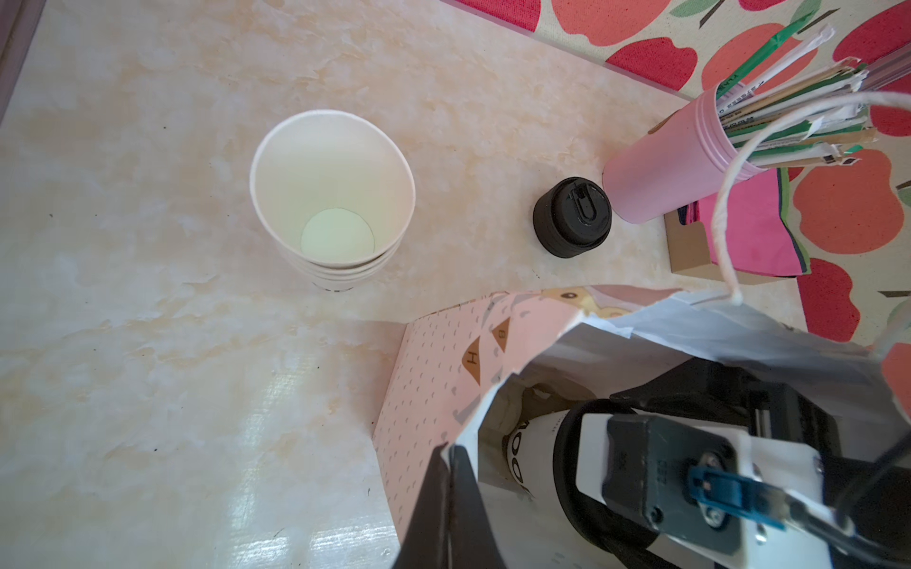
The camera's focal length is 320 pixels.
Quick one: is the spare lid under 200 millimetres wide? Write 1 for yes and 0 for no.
1
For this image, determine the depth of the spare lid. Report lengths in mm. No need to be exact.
376 millimetres
